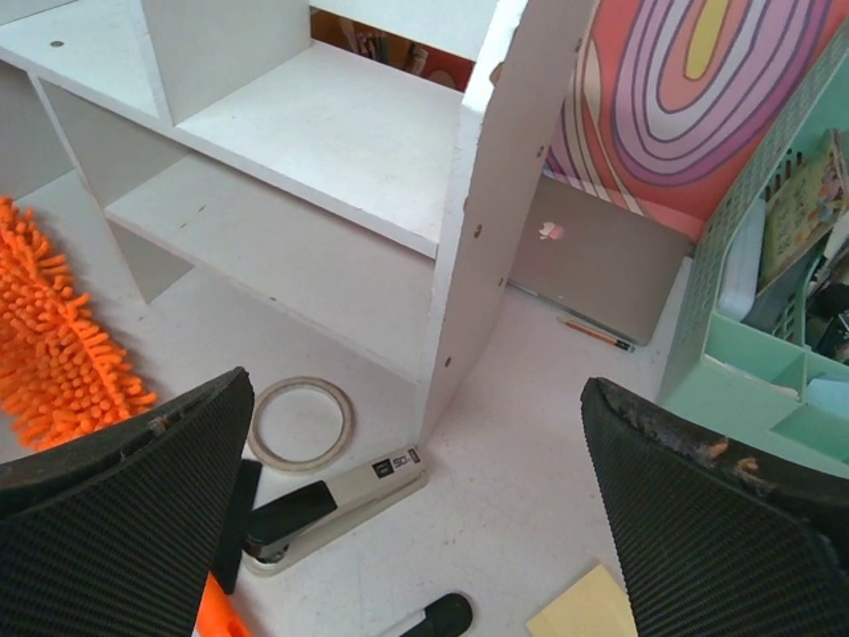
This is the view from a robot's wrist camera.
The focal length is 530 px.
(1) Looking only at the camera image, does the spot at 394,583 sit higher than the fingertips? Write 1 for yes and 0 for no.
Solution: 0
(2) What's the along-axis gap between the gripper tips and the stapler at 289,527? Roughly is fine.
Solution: 4 cm
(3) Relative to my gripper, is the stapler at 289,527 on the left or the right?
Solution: left
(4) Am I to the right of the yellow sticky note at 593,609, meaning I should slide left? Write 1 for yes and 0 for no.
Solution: 0
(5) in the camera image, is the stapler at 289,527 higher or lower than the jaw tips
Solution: lower
